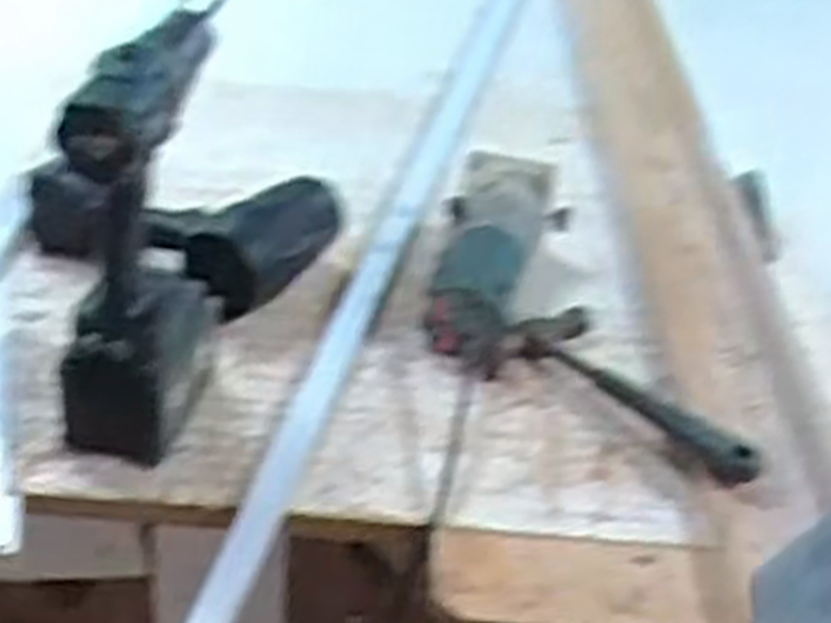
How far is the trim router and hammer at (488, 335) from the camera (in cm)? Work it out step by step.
Opposite edges: (425, 311), (760, 460)
Actual span parallel to the image plane ≈ 28.9 cm
Span in pixels = √((760 − 425)² + (460 − 311)²) = 367 px
Focal length ≈ 1320 px
Distance from the camera = focal length × actual span / span in pixels = 1320 × 28.9 / 367 = 103.9 cm
